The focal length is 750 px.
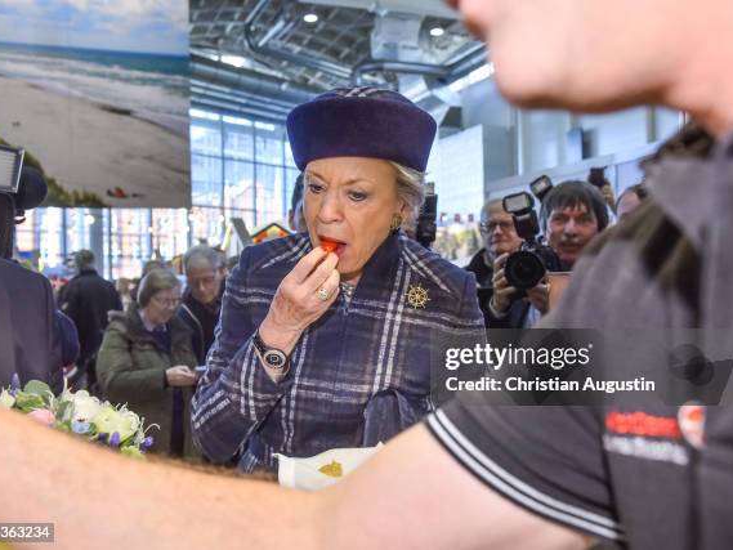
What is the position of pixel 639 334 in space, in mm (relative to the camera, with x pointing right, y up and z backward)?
(181, -39, -498)

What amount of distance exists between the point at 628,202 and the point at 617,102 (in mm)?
2318

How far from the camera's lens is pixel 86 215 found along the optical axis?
13126mm

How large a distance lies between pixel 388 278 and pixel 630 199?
1.37 metres

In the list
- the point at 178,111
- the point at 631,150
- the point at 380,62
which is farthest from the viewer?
the point at 380,62

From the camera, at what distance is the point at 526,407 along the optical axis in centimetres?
57

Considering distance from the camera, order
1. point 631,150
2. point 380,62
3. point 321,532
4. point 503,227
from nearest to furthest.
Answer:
point 321,532 → point 503,227 → point 631,150 → point 380,62

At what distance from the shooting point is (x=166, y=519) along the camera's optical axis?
2.26 feet

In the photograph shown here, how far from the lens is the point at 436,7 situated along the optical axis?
25.6ft

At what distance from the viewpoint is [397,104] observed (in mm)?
1482

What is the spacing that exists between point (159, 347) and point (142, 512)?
3.07 meters

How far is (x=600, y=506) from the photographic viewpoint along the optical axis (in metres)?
0.55

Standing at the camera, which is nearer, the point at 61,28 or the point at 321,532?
the point at 321,532

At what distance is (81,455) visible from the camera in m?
0.70

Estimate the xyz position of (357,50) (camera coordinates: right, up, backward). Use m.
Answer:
(-0.16, 4.05, -13.51)

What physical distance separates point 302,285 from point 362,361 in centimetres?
21

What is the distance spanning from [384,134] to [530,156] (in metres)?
11.7

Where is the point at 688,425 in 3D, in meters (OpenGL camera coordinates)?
(0.20, -0.10, -0.48)

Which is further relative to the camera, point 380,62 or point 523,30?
point 380,62

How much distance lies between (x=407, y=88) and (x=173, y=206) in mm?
9413

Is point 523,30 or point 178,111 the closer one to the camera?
point 523,30

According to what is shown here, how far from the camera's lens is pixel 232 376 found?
1371mm

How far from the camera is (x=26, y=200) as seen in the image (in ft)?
5.79
